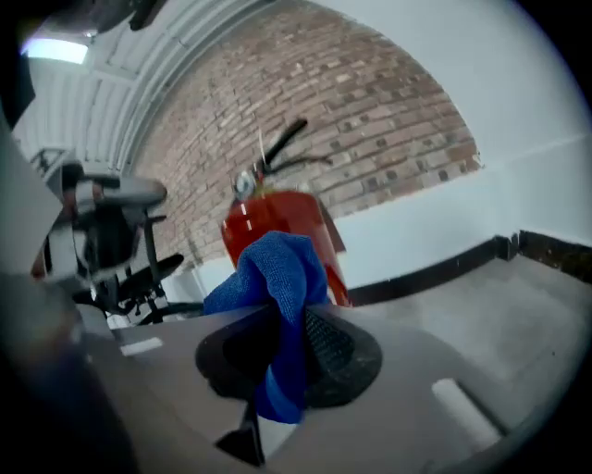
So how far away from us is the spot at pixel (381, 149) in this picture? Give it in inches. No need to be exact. 15 inches
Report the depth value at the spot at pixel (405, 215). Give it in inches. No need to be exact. 15 inches
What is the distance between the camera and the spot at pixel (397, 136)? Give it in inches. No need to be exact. 14 inches
